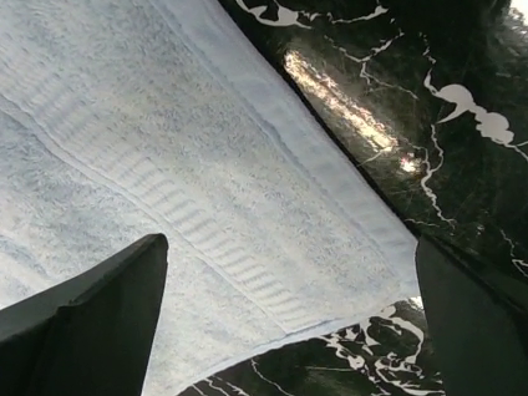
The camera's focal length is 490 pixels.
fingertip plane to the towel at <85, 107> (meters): 0.048
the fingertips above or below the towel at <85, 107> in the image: below
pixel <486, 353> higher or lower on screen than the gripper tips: lower
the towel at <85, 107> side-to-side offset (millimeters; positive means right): -72
